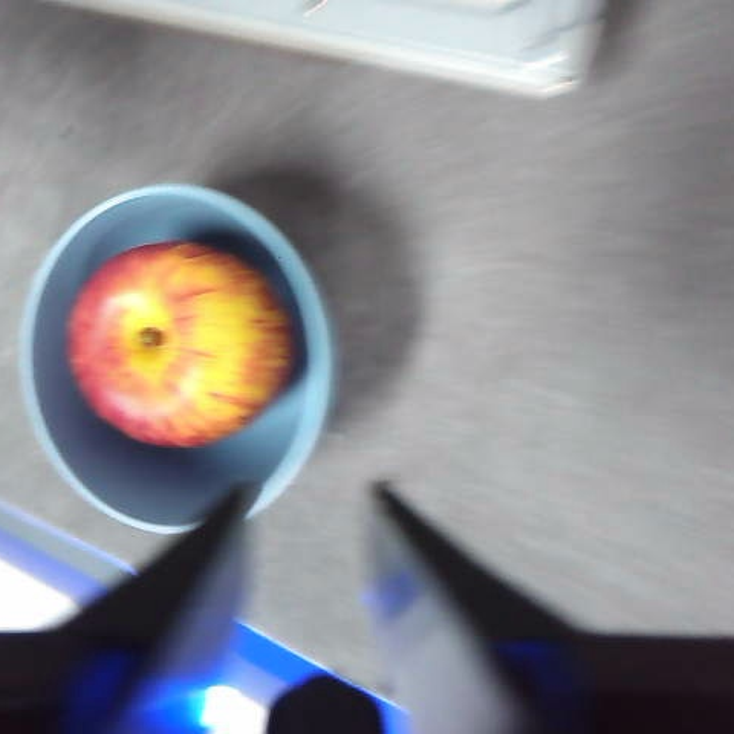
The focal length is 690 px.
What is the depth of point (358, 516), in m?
0.28
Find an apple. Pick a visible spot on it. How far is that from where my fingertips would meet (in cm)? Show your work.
Where the fingertips would meet: at (314, 497), depth: about 13.4 cm
Apple: at (178, 329), depth: about 22.6 cm
Ahead = object depth - fingertip depth = 22.6 - 13.4 = 9.2 cm
Right of the fingertips: about -4.5 cm
Down from the fingertips: about -3.7 cm
Total distance = sqrt(ahead^2 + right^2 + down^2) = sqrt(9.2^2 + (-4.5)^2 + (-3.7)^2) = 10.9 cm
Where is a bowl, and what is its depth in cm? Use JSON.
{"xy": [155, 488], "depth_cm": 26.3}
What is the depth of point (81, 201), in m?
0.32
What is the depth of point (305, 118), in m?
0.28
